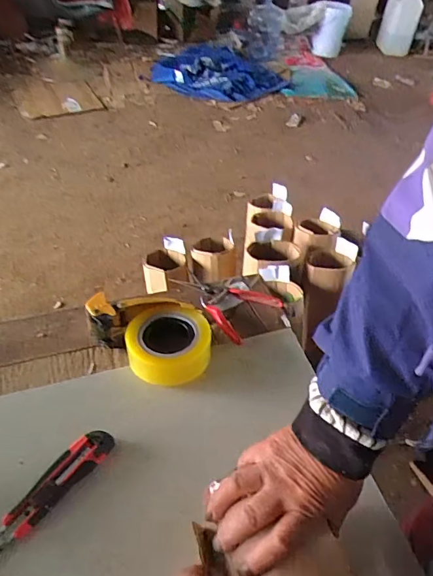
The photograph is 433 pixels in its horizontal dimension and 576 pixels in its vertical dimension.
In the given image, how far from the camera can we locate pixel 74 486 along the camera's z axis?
0.515 m

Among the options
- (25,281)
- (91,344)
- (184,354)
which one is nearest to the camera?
(184,354)

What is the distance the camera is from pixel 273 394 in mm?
638

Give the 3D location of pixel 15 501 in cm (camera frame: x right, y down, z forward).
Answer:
(-22.9, 24.4, 50.5)

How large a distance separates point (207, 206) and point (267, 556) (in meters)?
1.948

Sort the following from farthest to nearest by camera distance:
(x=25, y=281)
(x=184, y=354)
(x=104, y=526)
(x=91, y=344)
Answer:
(x=25, y=281) → (x=91, y=344) → (x=184, y=354) → (x=104, y=526)

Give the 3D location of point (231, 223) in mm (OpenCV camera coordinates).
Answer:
(78, -328, 2254)

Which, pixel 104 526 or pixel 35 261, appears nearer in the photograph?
pixel 104 526

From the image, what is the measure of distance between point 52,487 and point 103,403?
11.4cm

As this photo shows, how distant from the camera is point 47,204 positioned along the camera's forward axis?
6.905 feet

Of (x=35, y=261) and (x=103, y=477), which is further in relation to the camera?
(x=35, y=261)

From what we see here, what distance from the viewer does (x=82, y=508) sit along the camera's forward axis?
503mm

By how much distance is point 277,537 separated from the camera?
37.6 cm

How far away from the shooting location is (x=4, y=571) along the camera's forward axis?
1.496 ft

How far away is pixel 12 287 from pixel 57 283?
176 millimetres

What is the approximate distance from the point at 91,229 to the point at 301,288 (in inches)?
46.04

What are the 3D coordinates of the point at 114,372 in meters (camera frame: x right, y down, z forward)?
(-0.145, 0.120, 0.628)

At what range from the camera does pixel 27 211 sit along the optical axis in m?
2.050

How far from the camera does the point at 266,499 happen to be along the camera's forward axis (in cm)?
39.2

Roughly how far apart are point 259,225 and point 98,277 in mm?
829

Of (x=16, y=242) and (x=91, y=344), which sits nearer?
(x=91, y=344)

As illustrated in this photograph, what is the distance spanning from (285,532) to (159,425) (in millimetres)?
237

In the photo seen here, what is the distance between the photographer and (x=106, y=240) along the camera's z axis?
76.30 inches
